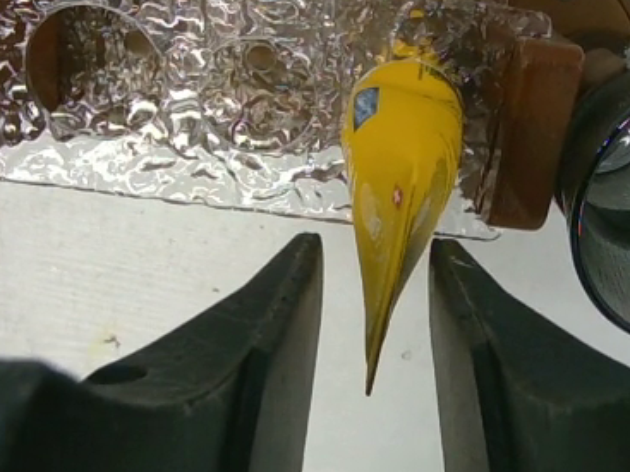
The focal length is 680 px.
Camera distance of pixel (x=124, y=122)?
approximately 20.6 cm
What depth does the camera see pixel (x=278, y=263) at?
approximately 12.2 cm
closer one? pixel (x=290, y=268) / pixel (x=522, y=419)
pixel (x=522, y=419)
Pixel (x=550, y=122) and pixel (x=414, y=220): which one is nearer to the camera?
pixel (x=414, y=220)
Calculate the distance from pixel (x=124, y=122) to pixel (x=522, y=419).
approximately 17.7 cm
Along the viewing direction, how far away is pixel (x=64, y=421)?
approximately 3.8 cm
